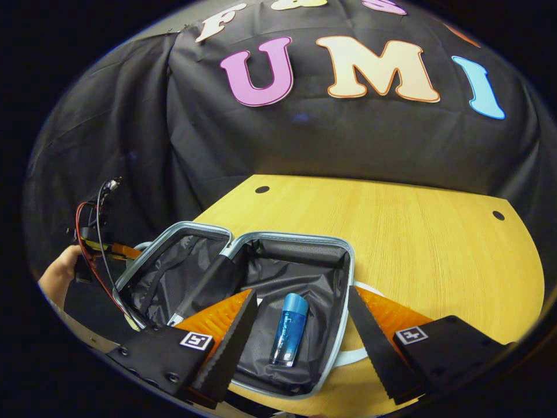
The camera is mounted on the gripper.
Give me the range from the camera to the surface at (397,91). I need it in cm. roughly 37.5 centimetres
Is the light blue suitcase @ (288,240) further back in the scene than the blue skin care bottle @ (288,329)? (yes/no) yes
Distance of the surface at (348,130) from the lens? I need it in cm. roughly 52.9 centimetres
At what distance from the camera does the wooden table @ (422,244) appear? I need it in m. roughly 0.335 metres
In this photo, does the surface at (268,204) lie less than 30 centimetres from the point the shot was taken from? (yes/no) no
